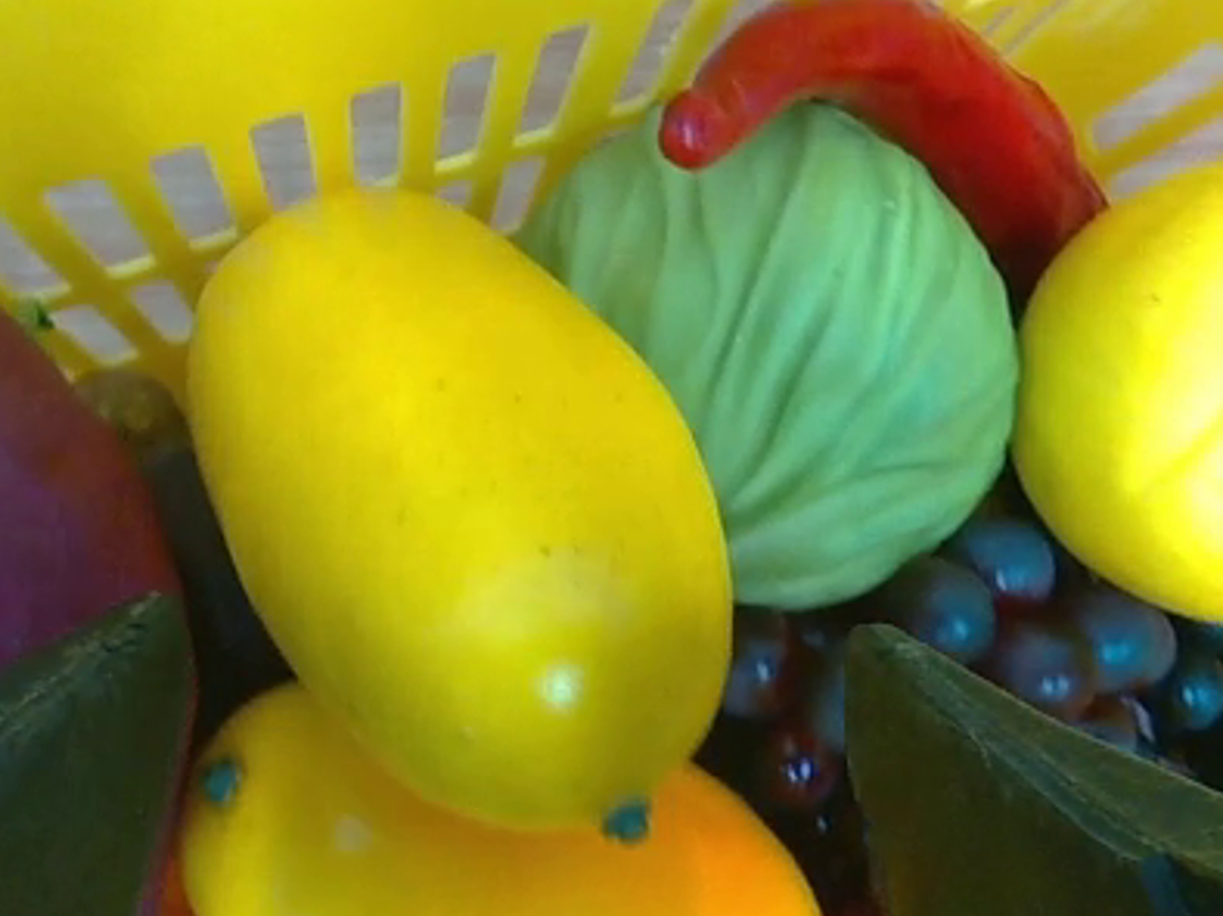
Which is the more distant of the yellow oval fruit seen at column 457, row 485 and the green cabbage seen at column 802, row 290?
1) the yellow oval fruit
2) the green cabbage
2)
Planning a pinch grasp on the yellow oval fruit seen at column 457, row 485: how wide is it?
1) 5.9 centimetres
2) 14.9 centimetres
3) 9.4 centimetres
1)
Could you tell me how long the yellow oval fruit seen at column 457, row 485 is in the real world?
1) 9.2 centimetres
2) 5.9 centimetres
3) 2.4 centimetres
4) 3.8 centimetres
1)
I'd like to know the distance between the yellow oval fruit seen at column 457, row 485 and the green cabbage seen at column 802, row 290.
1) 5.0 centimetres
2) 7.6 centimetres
2)
